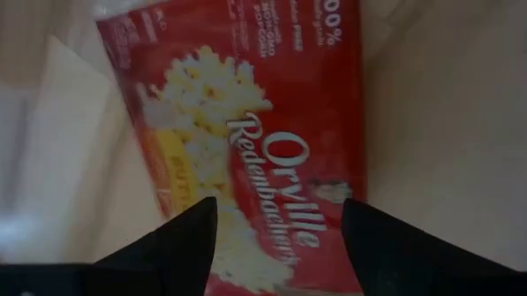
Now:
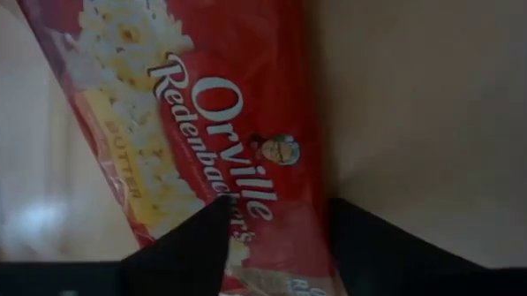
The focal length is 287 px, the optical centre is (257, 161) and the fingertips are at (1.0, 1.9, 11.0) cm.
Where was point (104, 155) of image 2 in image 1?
[163, 184]
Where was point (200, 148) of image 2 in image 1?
[262, 185]
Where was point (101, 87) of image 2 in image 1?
[175, 129]
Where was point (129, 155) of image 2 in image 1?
[189, 186]
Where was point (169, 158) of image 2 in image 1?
[230, 191]
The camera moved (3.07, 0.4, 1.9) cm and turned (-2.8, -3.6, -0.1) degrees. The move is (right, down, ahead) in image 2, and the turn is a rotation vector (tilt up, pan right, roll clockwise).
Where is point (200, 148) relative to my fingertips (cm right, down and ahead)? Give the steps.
Match in image 1: (262, 185)
Lens distortion: small
Without the rotation = (262, 185) rotated by (2.8, 3.6, 0.1) degrees = (280, 171)
Shift in x = 280 − 200 = 80 px
Pixels from centre = 280 − 257 = 23 px
Depth = (focal length × move right − pixels from centre × move ahead) / shift = (287 × 3.07 − 23 × 1.9) / 80 = (881.09 − 43.7) / 80 = 837.39 / 80 = 10.5 cm
Right of the camera = (x − centre x) × depth / focal length = (200 − 257) × 10.5 / 287 = -2.1 cm
Down from the camera = (y − centre y) × depth / focal length = (148 − 161) × 10.5 / 287 = -0.5 cm
Offset = (right, down, depth) − fingertips = (-2.1, -0.5, 10.5) − (1.0, 1.9, 11.0) = (-3.1, -2.4, -0.5) cm
If I closed now, would that point be between the fingertips? no
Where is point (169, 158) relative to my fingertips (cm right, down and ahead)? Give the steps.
Match in image 1: (230, 191)
Lens distortion: small
Without the rotation = (230, 191) rotated by (2.8, 3.6, 0.1) degrees = (248, 177)
Shift in x = 248 − 169 = 79 px
Pixels from centre = 248 − 257 = -9 px
Depth = (focal length × move right − pixels from centre × move ahead) / shift = (287 × 3.07 − (-9) × 1.9) / 79 = (881.09 − (-17.1)) / 79 = 898.19 / 79 = 11.4 cm
Right of the camera = (x − centre x) × depth / focal length = (169 − 257) × 11.4 / 287 = -3.5 cm
Down from the camera = (y − centre y) × depth / focal length = (158 − 161) × 11.4 / 287 = -0.1 cm
Offset = (right, down, depth) − fingertips = (-3.5, -0.1, 11.4) − (1.0, 1.9, 11.0) = (-4.5, -2.0, 0.4) cm
If I closed now, would that point be between the fingertips? maybe
